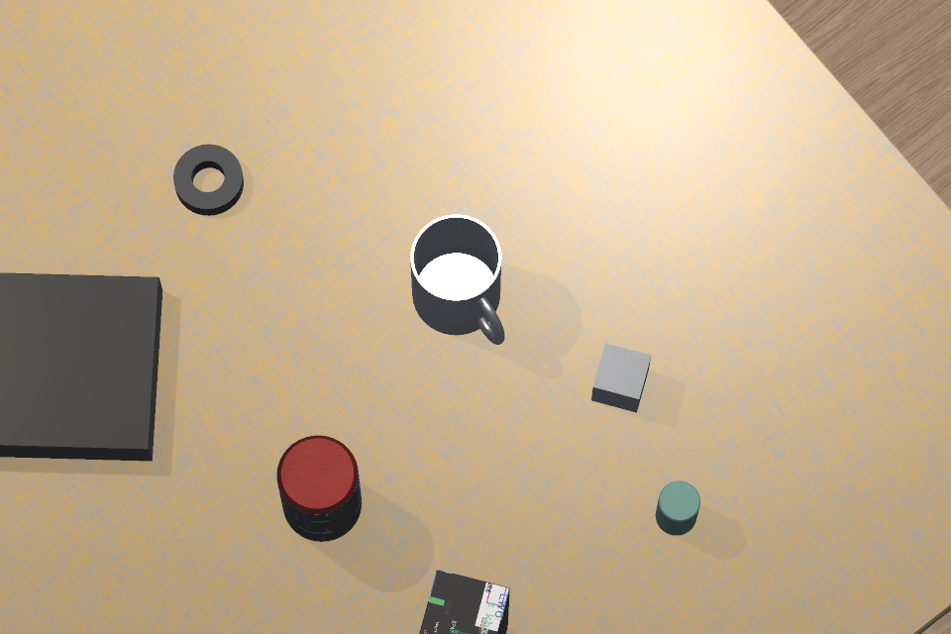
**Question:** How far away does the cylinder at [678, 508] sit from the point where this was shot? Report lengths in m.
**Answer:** About 3.02 m.

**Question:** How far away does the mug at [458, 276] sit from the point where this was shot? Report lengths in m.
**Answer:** About 3.15 m.

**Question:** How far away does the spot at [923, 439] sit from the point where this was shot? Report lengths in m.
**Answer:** About 3.10 m.

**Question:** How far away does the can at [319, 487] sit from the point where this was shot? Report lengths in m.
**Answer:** About 2.97 m.

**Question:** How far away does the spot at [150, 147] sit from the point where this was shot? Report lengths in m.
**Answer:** About 3.19 m.

